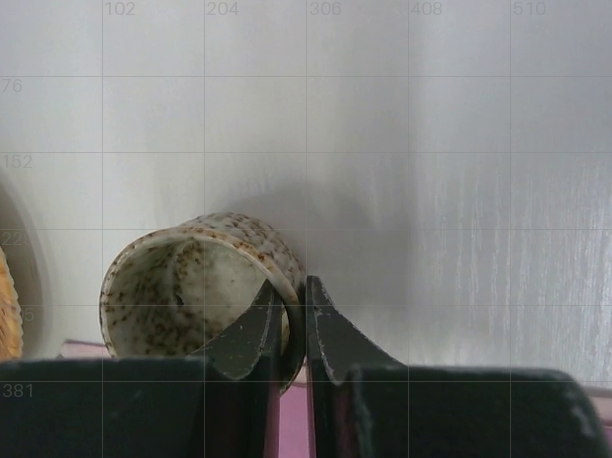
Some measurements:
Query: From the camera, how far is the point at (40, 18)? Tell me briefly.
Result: About 18.3 centimeters from the camera.
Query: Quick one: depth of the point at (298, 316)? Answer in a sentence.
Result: It's roughly 12.4 centimeters from the lens.
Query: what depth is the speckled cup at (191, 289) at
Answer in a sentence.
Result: Its depth is about 16.2 centimeters.
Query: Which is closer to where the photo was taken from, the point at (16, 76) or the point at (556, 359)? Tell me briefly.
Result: Closer: the point at (556, 359)
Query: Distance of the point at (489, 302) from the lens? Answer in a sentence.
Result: I'd say 12.7 centimeters.
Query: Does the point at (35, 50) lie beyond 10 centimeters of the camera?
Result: yes
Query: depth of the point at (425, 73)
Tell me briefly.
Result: 12.0 centimeters.
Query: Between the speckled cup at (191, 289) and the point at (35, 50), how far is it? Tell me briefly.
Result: About 14.5 centimeters.
